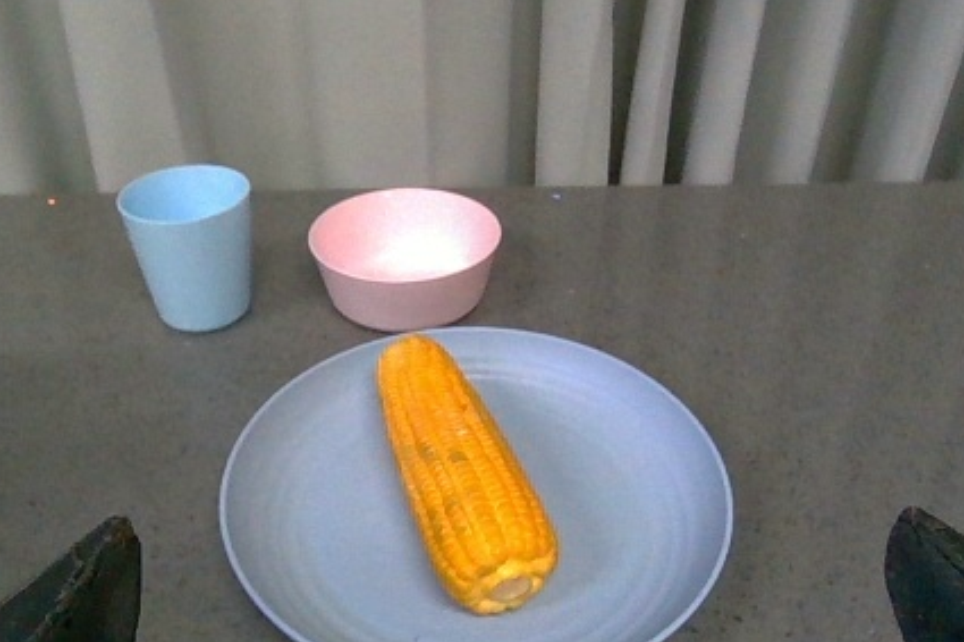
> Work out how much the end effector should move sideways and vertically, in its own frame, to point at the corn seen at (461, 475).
Right 0.2 cm and down 16.8 cm
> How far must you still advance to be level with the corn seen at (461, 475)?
Approximately 21.9 cm
